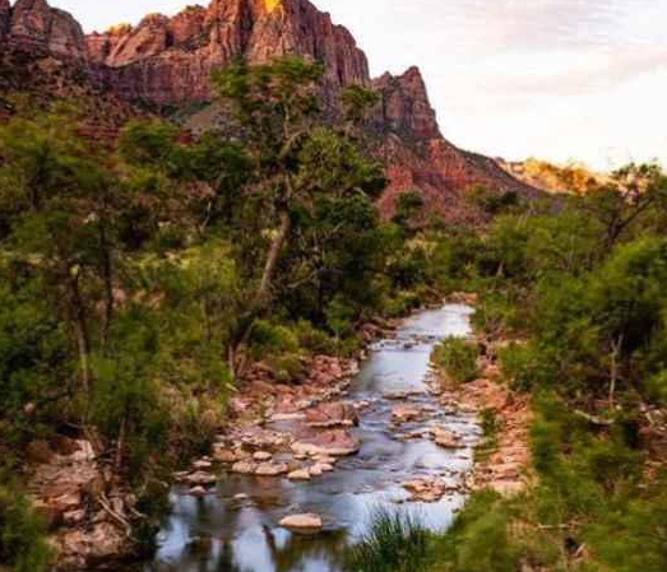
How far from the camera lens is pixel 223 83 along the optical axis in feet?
87.7

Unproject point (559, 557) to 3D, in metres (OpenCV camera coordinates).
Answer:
(2.74, 3.30, 9.65)

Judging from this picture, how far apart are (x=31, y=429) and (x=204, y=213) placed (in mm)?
17583

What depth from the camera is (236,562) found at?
1370 centimetres

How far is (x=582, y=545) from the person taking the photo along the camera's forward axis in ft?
36.7

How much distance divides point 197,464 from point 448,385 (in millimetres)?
13754

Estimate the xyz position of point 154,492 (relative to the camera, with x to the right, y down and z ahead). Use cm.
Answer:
(-358, 414, 1576)

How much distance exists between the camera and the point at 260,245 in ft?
104

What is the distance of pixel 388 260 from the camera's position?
62.9m

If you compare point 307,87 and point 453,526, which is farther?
point 307,87

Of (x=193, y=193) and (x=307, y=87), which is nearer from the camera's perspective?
(x=307, y=87)

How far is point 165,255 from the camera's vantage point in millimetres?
16488

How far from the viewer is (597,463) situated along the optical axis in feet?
31.2

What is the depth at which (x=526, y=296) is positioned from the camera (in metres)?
34.2

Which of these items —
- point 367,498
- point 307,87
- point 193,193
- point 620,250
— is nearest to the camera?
point 620,250

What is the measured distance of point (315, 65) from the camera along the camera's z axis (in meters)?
27.0

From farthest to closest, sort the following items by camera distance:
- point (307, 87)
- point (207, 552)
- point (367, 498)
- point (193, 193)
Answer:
point (193, 193), point (307, 87), point (367, 498), point (207, 552)

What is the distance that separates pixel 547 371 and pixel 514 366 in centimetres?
205

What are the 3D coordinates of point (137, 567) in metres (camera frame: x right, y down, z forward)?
(-3.29, 4.71, 13.18)

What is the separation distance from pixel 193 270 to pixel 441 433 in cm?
880

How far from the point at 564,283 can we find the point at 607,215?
5349 millimetres

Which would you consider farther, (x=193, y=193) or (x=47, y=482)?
(x=193, y=193)

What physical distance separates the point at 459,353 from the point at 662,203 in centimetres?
1171
